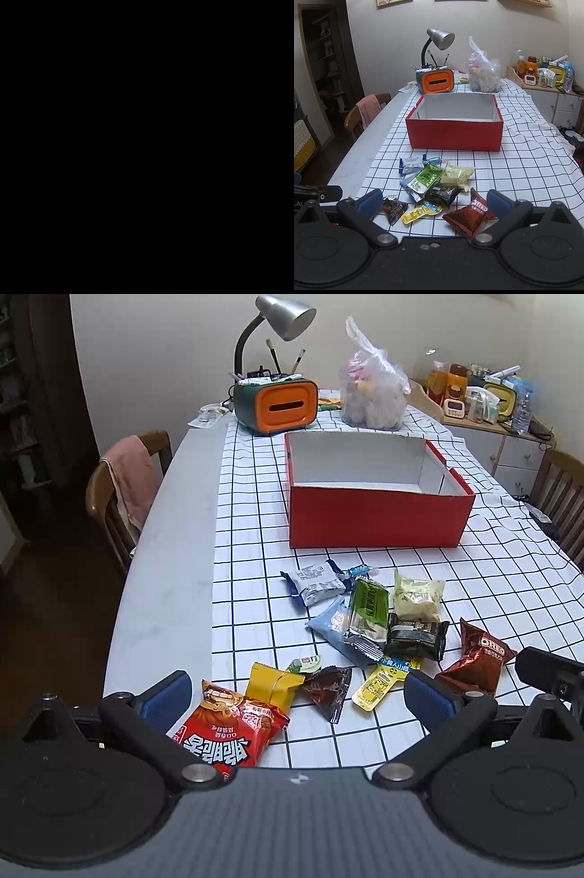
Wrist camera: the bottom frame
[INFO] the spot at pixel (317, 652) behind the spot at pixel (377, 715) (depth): 6 cm
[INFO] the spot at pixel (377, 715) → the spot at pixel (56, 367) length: 292 cm
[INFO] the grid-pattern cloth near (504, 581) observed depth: 46 cm
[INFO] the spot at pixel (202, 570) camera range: 47 cm
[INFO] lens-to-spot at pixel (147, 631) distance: 40 cm
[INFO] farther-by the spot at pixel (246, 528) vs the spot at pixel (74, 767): 49 cm
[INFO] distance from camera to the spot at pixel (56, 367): 166 cm
